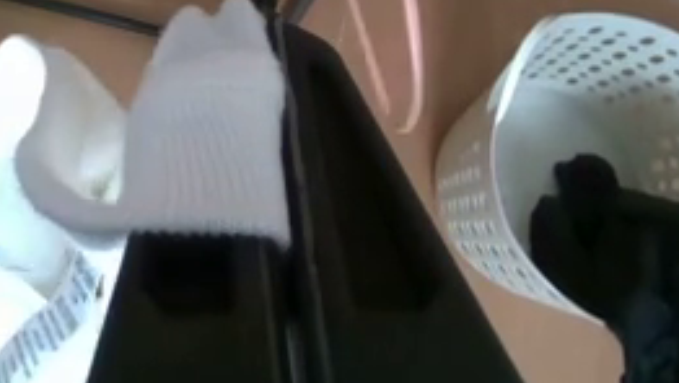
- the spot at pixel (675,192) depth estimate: 1.345 m
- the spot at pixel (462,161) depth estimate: 1.196 m
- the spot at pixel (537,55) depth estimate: 1.204 m
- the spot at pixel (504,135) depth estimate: 1.406 m
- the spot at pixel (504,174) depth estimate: 1.404 m
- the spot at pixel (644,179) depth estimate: 1.392 m
